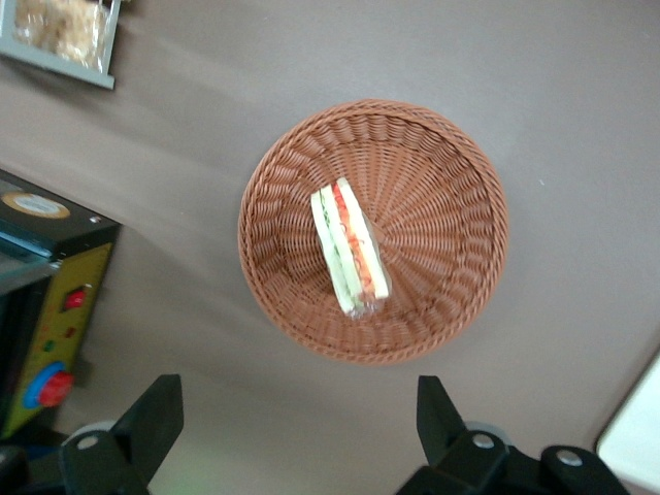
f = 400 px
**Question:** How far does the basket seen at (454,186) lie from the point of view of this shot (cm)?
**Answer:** About 46.1 cm.

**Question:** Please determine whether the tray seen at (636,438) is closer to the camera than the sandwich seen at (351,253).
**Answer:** No.

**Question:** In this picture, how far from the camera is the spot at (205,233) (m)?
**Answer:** About 0.497 m.

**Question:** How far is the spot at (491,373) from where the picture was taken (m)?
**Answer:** About 0.527 m.

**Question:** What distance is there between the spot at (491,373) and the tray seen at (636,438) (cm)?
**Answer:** About 21.9 cm.

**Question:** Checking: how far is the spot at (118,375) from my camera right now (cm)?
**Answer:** About 54.7 cm.

